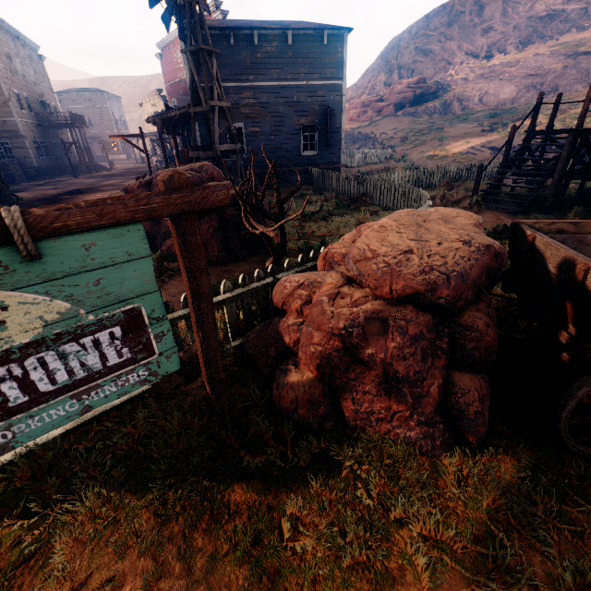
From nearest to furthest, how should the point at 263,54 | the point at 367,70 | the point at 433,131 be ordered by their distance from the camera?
the point at 263,54 → the point at 433,131 → the point at 367,70

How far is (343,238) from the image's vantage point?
12.7 ft

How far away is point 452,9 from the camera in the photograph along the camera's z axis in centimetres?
5662

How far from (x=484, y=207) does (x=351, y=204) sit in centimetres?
460

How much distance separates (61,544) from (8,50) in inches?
1665

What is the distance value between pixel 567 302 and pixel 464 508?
1.87 metres

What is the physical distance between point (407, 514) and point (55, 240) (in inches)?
116

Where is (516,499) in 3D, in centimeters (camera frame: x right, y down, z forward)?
(171, 157, 229)

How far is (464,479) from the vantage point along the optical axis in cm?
246

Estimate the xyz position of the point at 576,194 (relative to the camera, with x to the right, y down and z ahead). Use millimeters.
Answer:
(10772, -3874, 11320)

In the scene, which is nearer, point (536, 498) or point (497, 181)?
point (536, 498)

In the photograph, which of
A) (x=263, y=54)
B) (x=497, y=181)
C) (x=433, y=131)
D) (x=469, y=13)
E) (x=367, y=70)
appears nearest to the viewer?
(x=497, y=181)

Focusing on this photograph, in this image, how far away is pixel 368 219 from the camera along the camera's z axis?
10031 mm

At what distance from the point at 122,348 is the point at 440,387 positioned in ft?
8.37

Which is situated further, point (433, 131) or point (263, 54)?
point (433, 131)

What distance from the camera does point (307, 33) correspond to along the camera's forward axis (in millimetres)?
14414

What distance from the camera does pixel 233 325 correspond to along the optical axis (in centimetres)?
396

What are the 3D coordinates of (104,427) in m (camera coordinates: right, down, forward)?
(-1.97, 1.36, 3.05)

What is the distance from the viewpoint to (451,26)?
55.3 m

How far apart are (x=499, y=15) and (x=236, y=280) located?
250 ft

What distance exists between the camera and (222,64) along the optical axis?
14.4 metres

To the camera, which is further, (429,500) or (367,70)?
(367,70)

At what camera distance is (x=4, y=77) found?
25.1 metres
